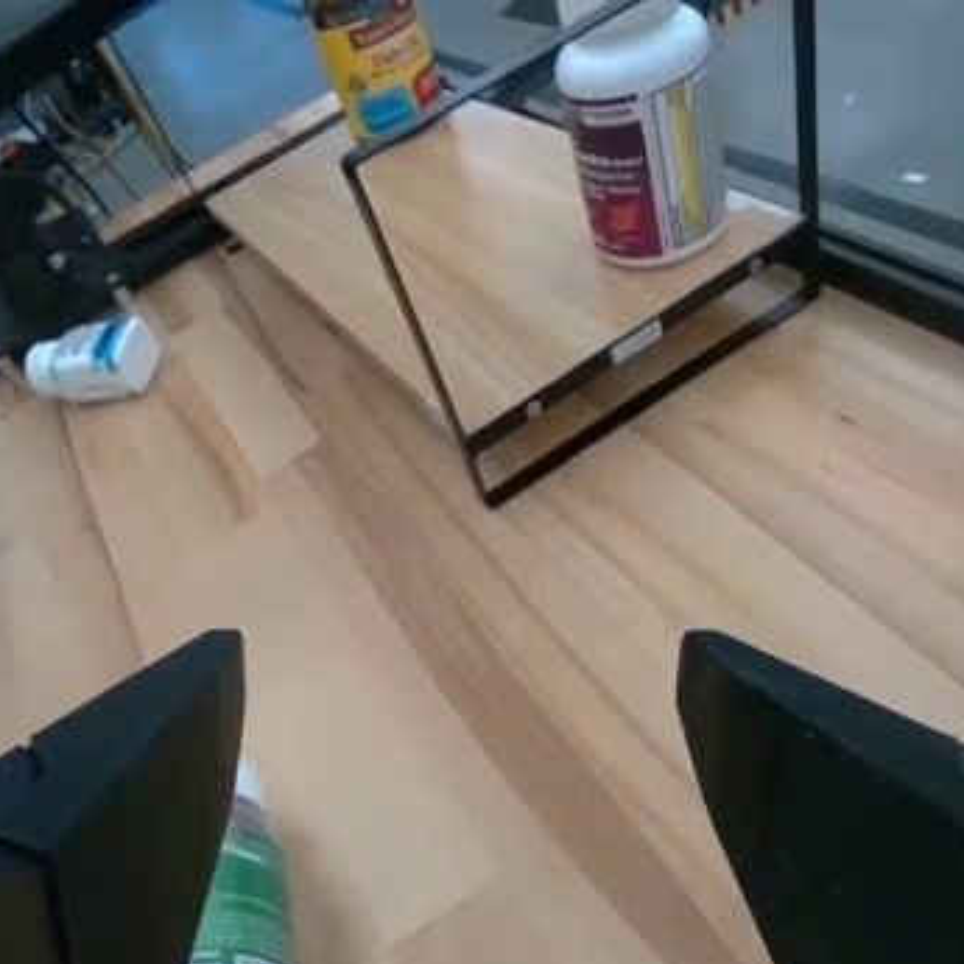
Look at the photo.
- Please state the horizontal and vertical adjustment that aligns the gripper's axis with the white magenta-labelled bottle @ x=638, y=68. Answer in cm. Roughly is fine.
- right by 9 cm, up by 9 cm
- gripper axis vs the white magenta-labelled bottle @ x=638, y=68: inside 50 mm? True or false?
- false
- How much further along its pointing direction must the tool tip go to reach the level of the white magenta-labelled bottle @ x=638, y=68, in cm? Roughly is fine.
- 31 cm
